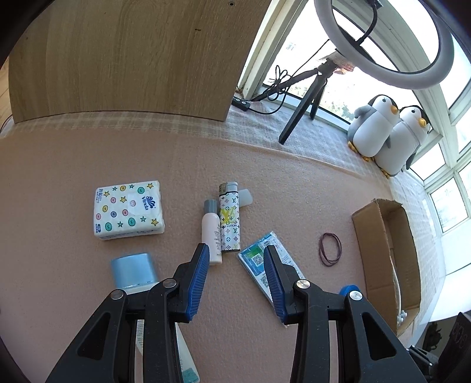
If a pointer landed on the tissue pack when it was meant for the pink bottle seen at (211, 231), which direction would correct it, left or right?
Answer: right
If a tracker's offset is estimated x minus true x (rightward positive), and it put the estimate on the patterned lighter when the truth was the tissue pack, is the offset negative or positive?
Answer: positive
